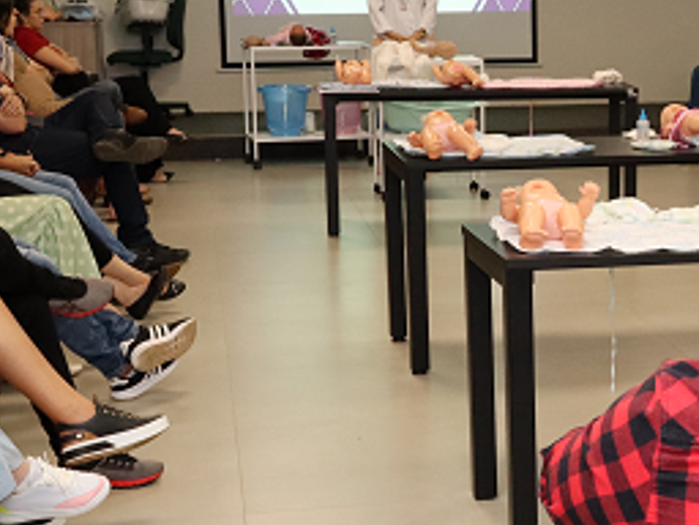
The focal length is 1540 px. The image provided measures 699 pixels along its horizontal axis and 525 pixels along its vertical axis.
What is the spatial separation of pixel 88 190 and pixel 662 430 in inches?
243

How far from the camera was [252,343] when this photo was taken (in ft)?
18.0

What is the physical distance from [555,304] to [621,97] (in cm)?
179

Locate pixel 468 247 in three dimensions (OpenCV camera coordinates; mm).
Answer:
(291, -37, 3786)

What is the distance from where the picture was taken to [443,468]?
403cm

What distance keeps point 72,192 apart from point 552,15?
24.1 ft

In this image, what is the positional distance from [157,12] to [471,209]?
4.34m

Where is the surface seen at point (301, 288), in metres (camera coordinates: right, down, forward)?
(-0.18, 0.11, 6.39)

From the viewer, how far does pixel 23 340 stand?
3908 millimetres

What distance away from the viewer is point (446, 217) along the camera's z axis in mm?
8214

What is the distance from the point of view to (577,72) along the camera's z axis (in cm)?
1266

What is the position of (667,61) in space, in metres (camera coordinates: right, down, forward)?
(2.64, -1.69, 12.67)

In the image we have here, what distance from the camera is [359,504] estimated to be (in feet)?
12.5

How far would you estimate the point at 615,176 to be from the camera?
6420mm

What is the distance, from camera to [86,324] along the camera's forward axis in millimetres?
4621

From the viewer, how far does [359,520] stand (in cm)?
369

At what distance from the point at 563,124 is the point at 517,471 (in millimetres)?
9209
